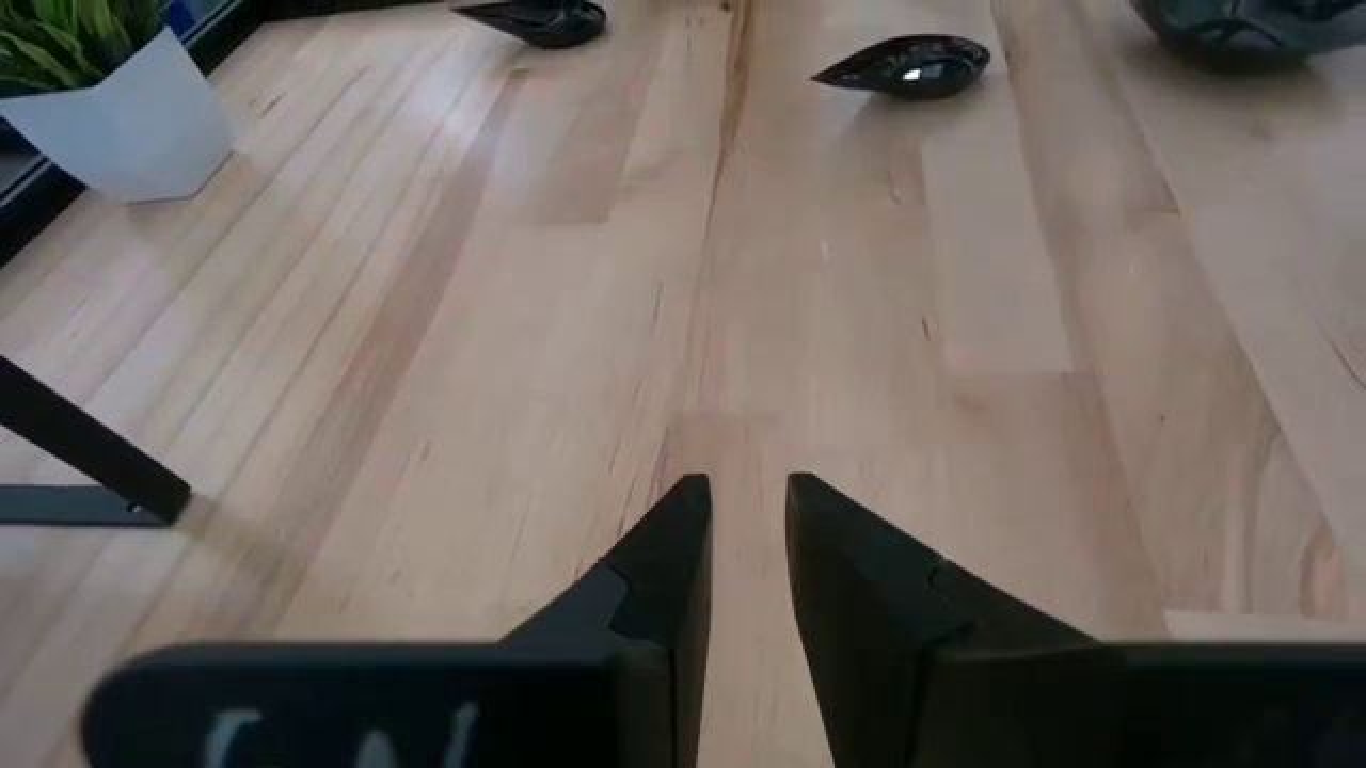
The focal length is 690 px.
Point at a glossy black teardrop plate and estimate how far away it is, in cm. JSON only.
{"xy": [923, 65], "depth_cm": 32.5}
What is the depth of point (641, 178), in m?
0.328
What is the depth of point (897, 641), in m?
0.062
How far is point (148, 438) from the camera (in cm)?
27.2
